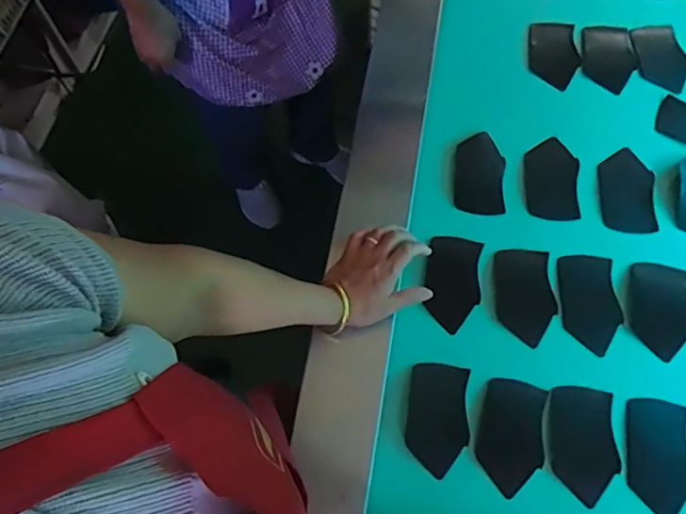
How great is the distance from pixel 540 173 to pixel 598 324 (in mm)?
225

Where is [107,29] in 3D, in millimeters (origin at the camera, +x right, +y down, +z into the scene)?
(-799, -774, 1822)

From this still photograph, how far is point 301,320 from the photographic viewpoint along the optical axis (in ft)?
1.92

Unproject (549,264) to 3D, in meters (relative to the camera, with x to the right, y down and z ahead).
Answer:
(0.271, 0.009, 0.704)

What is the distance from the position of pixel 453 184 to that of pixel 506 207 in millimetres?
79

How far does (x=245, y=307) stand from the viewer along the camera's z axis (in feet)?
1.64

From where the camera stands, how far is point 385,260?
2.076ft

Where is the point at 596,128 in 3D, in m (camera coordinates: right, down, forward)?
(0.375, -0.190, 0.792)

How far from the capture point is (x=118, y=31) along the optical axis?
6.027 feet

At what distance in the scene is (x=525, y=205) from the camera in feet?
2.43

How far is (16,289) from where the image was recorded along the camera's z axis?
0.23 metres

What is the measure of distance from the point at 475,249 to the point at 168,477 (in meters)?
0.54

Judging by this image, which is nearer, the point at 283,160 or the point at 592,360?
the point at 592,360

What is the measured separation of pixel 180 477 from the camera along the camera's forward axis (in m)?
0.26

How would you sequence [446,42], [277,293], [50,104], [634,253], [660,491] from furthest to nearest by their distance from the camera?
[50,104] > [446,42] > [634,253] > [660,491] > [277,293]

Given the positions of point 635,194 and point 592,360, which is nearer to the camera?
point 592,360

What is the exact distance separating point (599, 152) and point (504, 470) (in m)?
0.47

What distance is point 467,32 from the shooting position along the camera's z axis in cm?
82.5

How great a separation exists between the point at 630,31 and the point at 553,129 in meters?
0.25

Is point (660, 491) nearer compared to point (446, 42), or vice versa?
point (660, 491)

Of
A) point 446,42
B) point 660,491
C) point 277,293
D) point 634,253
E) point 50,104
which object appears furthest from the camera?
point 50,104

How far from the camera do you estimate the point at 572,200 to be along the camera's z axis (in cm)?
74.3

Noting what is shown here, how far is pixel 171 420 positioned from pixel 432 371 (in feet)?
1.44
